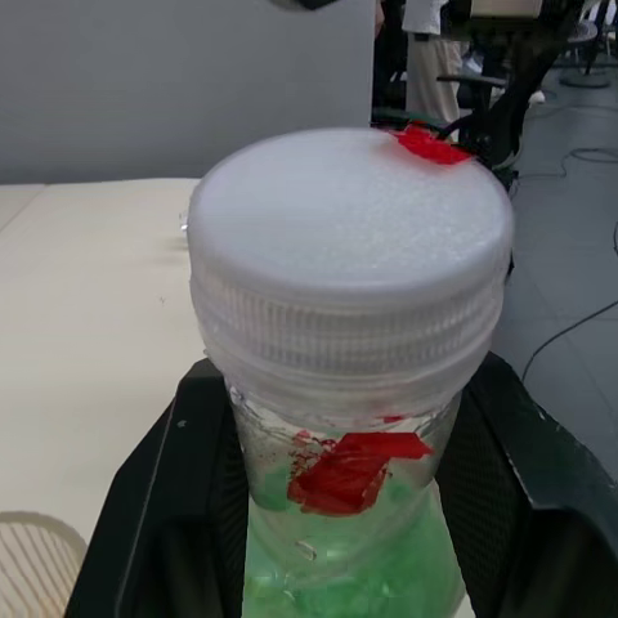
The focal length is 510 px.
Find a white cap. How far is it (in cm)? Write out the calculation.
Location: (350, 256)
Opposite edges: (190, 280), (503, 273)
Size in the image = √((503 − 190)² + (280 − 273)²) = 313 px
True size ≈ 3.5 cm
Depth = focal length × true size ÷ size in the image = 510 × 3.5 ÷ 313 = 5.7 cm
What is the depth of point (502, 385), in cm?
7.0
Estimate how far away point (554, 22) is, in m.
0.157
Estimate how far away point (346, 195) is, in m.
0.060
